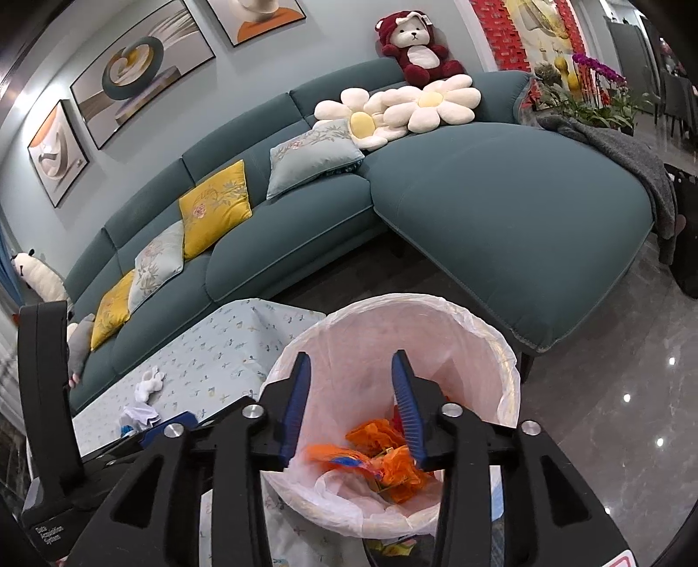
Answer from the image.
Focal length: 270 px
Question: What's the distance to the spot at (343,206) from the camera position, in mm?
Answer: 892 millimetres

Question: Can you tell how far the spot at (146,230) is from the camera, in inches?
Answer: 48.4 inches

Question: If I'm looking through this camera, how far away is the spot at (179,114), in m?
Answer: 1.100 metres

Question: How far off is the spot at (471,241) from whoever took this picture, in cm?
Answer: 45.6 centimetres

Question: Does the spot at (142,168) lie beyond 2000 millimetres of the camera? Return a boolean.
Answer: false

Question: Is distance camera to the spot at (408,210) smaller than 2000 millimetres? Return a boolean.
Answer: true

